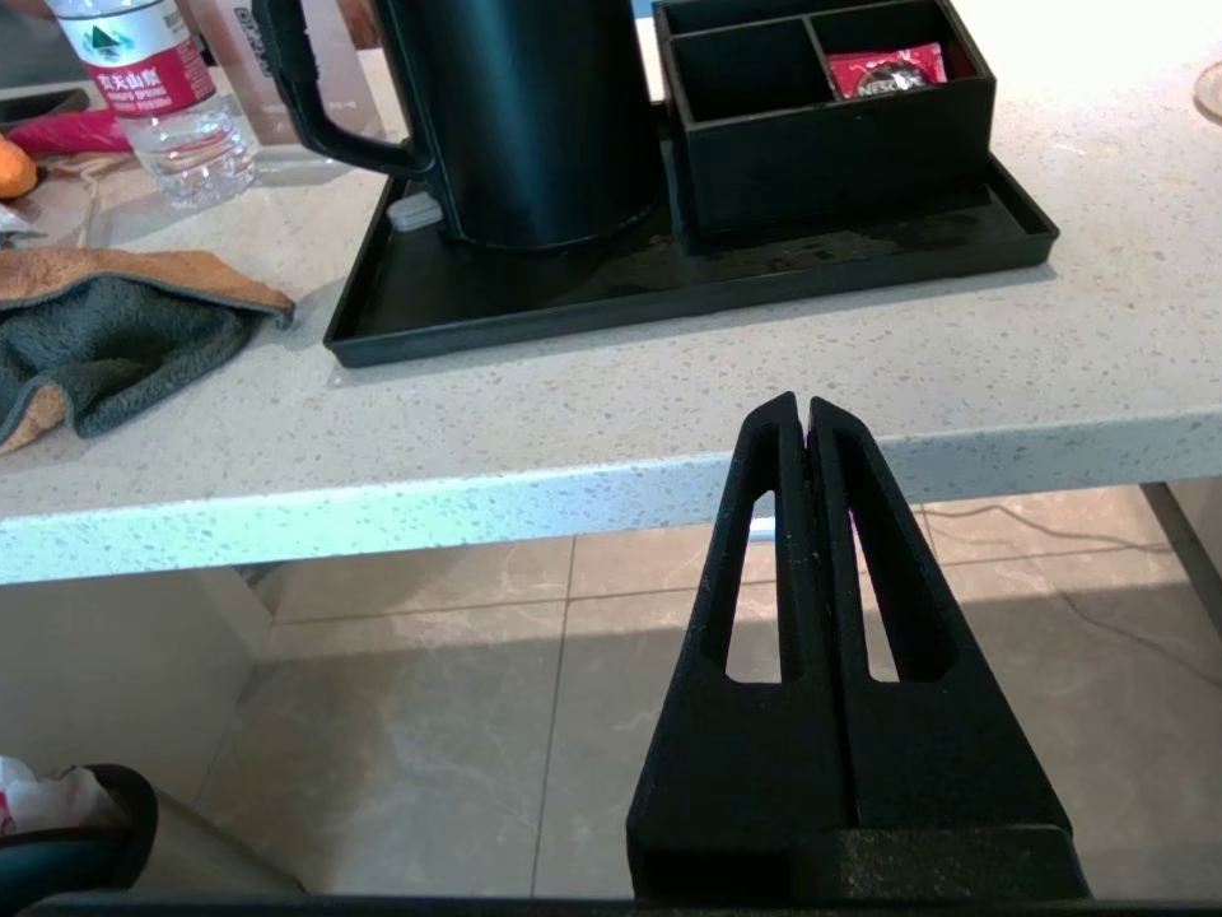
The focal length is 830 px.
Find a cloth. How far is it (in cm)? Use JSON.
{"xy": [65, 333], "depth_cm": 39.0}
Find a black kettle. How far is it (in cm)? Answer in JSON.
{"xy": [530, 150], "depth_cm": 42.3}
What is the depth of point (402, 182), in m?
0.474
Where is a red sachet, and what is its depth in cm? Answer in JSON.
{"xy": [868, 71], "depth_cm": 47.6}
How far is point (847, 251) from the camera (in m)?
0.434
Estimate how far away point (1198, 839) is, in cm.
102.5
